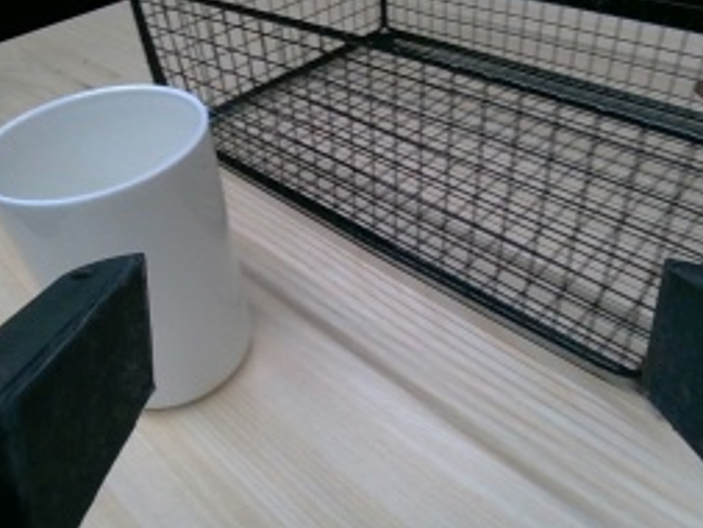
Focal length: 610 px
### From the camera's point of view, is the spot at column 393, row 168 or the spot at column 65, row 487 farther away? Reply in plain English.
Of the spot at column 65, row 487 and the spot at column 393, row 168, the one with the larger depth is the spot at column 393, row 168.

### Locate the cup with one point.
column 115, row 234

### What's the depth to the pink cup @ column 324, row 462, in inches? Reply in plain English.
No pink cup in view, so I can't say.

